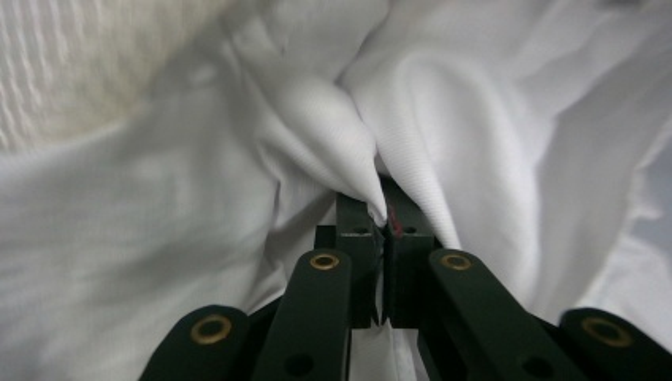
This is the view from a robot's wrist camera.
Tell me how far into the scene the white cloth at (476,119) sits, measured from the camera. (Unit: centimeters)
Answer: Approximately 12.3 centimeters.
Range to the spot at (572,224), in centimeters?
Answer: Roughly 17.4 centimeters from the viewpoint.
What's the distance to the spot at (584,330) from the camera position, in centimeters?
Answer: It's roughly 5.6 centimeters from the lens.
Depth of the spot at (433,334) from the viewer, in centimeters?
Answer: 7.3 centimeters, roughly.
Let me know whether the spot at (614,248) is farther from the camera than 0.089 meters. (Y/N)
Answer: Y
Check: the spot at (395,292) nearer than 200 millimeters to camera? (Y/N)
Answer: Y
